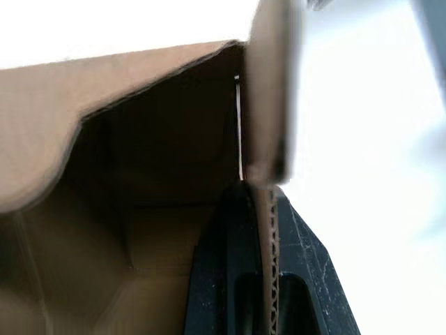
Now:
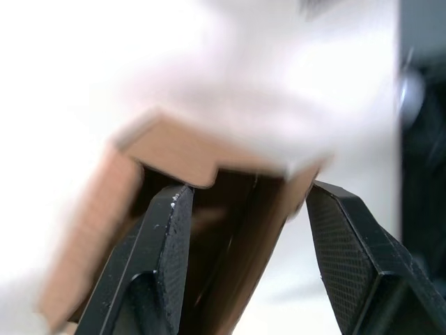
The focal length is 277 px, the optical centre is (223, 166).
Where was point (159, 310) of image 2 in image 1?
on the gripper
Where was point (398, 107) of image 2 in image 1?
out of view
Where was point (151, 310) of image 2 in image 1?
on the gripper
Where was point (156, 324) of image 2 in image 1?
on the gripper
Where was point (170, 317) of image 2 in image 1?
on the gripper
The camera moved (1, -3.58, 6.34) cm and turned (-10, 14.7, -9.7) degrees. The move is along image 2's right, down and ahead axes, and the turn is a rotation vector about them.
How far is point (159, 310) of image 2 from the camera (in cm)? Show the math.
Match in image 1: it moves with the camera, so can't triangulate
Depth ≈ 6.2 cm
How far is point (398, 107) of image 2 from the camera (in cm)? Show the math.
Match in image 1: out of view, so can't triangulate
Depth ≈ 22.3 cm
